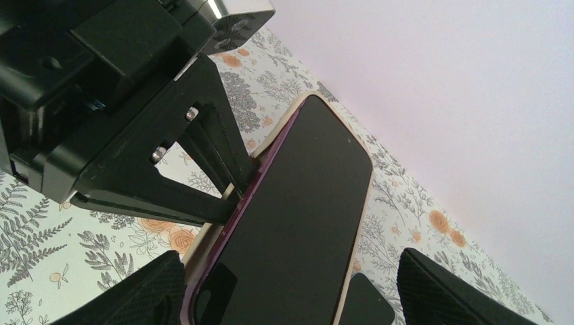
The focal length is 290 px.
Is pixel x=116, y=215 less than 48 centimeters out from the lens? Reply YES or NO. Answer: YES.
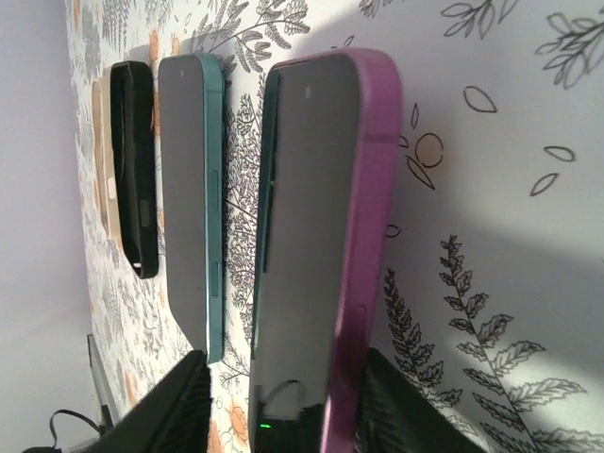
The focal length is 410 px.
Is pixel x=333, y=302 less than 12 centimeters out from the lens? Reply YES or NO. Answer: YES.
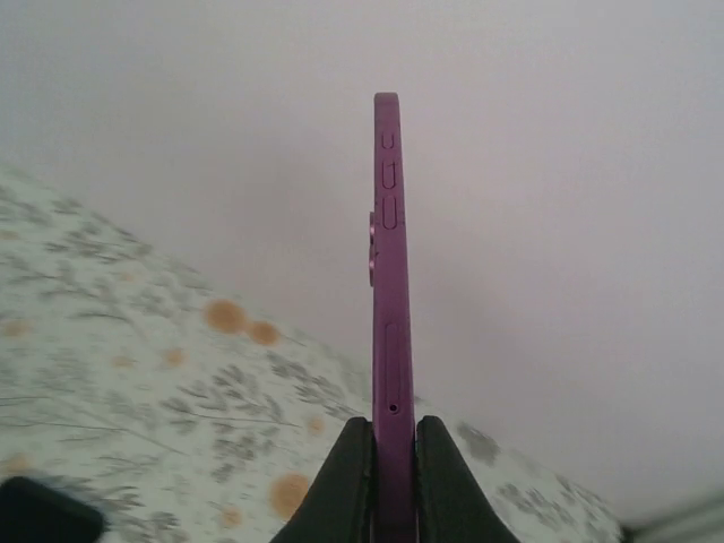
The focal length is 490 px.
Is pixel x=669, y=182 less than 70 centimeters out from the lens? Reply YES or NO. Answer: YES.
